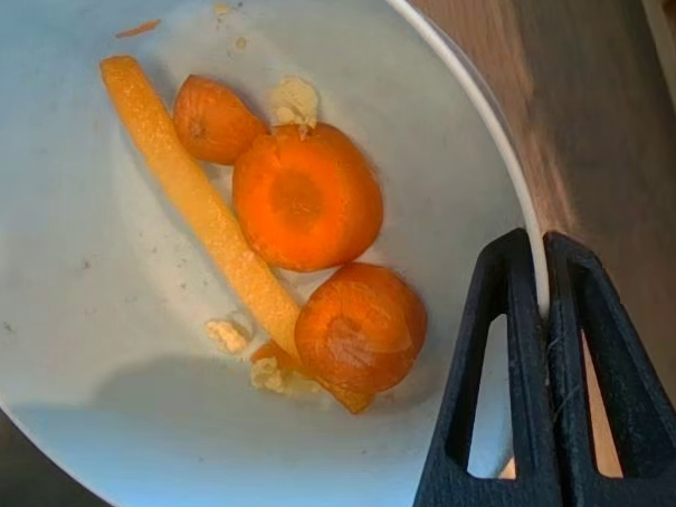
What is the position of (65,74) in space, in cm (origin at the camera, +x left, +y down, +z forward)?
(5.5, -3.7, 16.3)

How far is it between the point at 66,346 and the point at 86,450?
0.024 metres

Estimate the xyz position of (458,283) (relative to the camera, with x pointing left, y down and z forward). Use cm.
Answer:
(-2.8, 0.7, 16.5)

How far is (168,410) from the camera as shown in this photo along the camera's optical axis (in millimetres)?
179

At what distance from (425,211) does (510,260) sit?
4.8 cm

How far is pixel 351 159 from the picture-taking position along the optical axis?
0.541ft

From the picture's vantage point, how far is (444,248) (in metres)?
0.164

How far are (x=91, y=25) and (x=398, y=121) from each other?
0.062m

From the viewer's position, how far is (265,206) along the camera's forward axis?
0.169m

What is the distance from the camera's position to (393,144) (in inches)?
6.31

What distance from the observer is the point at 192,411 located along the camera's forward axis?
180mm

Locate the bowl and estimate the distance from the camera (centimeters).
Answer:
(98, 244), 18.2 centimeters

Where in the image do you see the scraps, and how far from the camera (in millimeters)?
(287, 232), 169 millimeters

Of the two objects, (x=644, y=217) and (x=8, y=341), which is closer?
(x=8, y=341)

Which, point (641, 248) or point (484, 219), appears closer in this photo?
point (484, 219)

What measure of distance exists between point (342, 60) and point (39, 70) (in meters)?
0.060

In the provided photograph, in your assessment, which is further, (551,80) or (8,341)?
(551,80)

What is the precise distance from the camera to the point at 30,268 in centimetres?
17.2

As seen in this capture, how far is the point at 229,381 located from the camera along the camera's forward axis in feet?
0.616
